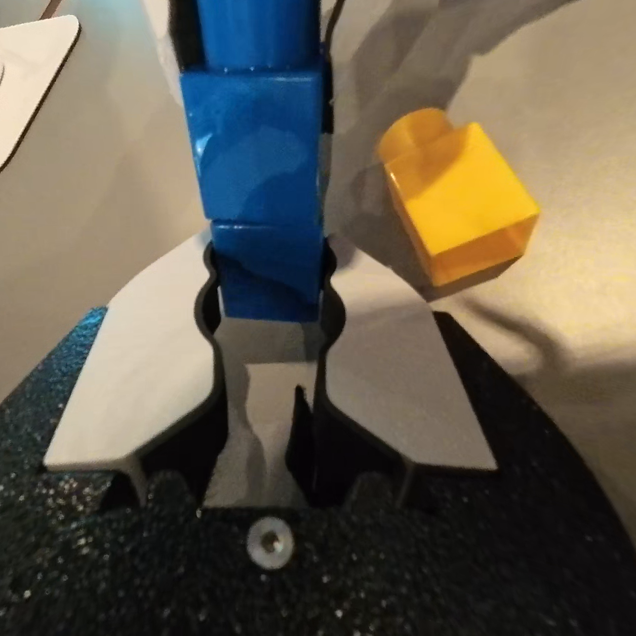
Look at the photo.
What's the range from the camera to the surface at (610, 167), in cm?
The depth is 14.5 cm.
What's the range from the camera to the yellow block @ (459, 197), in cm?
The depth is 12.5 cm.
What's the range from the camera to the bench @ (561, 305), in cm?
The depth is 14.0 cm.
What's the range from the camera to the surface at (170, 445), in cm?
The depth is 6.6 cm.
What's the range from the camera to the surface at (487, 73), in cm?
The depth is 16.6 cm.
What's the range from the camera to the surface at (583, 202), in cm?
The depth is 14.5 cm.
